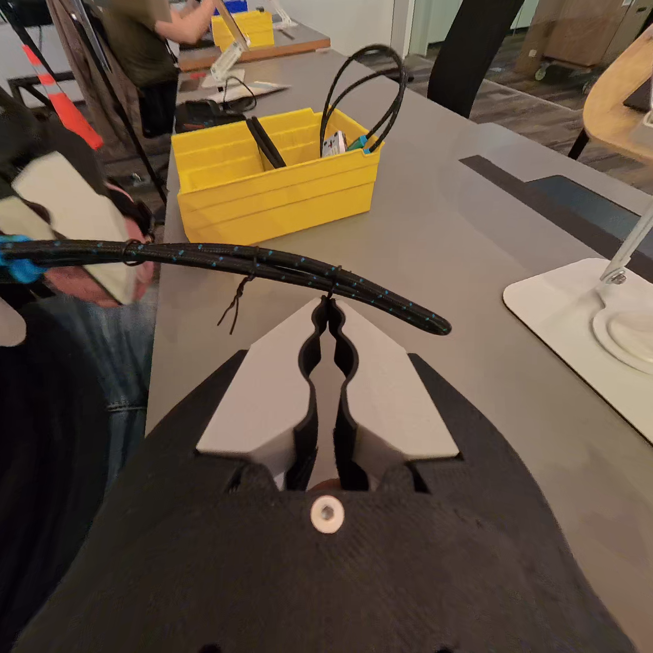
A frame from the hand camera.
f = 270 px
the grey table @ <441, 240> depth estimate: 40.2 centimeters.
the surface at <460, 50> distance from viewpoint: 96.0 centimeters.
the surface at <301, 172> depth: 36.3 centimeters.
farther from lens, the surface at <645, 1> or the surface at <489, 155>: The surface at <645, 1>.
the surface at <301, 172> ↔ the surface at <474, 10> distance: 114.3 centimeters.
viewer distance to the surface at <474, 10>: 91.5 centimeters.
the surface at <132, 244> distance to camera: 11.9 centimeters.
